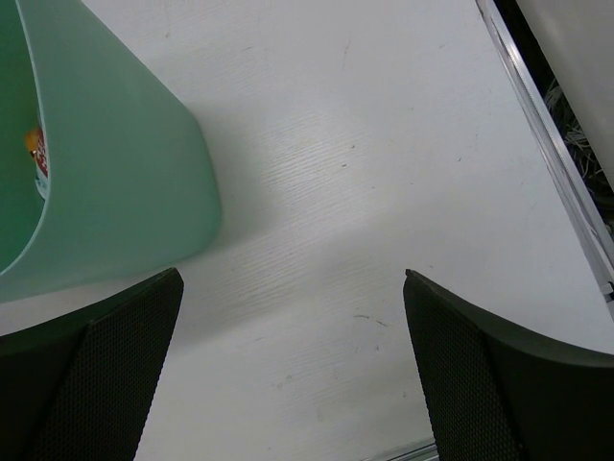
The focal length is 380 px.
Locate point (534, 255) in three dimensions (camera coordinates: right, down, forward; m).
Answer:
(0.231, 0.020, 0.378)

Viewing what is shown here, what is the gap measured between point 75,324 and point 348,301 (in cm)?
32.7

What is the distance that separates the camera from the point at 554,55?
0.397 m

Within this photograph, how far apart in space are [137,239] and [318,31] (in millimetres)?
304

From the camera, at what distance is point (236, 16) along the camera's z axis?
1.378 ft

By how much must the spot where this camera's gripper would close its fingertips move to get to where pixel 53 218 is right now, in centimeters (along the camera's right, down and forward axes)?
(-10.6, -2.4, 1.6)

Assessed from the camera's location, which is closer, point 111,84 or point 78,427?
point 78,427

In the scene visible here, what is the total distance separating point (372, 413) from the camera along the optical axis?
0.394 meters

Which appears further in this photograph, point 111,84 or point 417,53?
point 417,53

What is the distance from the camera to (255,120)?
41.4cm

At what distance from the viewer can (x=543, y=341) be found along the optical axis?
0.082 m

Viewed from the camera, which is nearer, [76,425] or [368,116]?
[76,425]

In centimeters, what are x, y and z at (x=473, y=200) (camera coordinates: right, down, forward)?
(17.1, -3.7, 38.6)

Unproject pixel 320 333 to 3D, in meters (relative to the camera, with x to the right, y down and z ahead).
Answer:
(0.015, 0.104, 0.402)

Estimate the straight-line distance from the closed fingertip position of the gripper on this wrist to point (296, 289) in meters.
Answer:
0.259

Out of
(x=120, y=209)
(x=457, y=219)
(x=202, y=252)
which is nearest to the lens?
(x=120, y=209)

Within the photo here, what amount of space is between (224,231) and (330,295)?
13.6cm

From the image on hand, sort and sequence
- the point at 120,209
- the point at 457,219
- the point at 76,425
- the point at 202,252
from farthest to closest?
the point at 202,252 → the point at 457,219 → the point at 120,209 → the point at 76,425

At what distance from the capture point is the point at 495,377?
76mm

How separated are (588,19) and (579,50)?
27 mm

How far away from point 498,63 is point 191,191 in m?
0.336

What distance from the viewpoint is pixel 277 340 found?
407mm

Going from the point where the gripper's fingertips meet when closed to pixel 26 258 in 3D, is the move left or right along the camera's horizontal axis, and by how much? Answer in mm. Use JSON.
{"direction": "left", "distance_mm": 118}

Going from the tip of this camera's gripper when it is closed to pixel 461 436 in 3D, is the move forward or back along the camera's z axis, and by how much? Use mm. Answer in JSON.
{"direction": "back", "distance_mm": 56}

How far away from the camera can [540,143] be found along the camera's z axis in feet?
1.247

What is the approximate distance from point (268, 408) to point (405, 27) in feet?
1.431

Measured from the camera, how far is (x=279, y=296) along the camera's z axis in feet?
1.336
